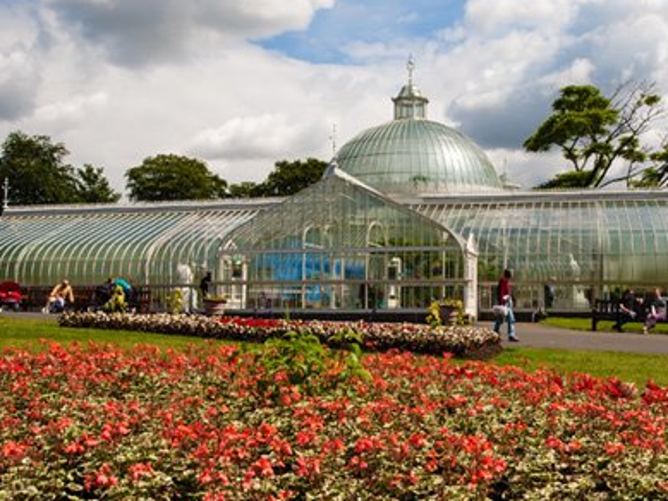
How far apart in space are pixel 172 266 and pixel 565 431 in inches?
1381

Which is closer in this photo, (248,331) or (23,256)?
(248,331)

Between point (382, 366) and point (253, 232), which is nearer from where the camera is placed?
point (382, 366)

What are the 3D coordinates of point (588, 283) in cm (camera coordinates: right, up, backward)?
(1108, -146, -3626)

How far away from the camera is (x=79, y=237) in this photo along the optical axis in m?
44.9

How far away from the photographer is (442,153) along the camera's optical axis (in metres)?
51.0

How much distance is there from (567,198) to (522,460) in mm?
37129

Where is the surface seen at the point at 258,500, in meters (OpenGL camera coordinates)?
(-0.46, -1.53, -5.29)

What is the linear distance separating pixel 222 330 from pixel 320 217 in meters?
11.9

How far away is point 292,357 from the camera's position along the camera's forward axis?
8712mm

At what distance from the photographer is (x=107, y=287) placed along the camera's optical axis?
30.9 meters

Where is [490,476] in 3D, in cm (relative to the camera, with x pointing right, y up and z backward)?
(100, -145, -538)

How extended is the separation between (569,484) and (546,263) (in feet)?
106

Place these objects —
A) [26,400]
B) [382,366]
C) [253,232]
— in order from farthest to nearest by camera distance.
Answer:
[253,232] > [382,366] > [26,400]

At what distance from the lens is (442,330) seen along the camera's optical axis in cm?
1730

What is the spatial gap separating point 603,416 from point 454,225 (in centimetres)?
3360

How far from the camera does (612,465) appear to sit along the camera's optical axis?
5.85m

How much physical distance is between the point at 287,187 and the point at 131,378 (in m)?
63.5

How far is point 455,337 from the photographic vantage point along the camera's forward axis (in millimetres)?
16245

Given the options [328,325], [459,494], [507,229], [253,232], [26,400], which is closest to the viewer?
[459,494]

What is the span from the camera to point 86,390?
923 cm

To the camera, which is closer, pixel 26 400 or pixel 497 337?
pixel 26 400

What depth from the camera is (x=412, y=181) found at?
162 feet
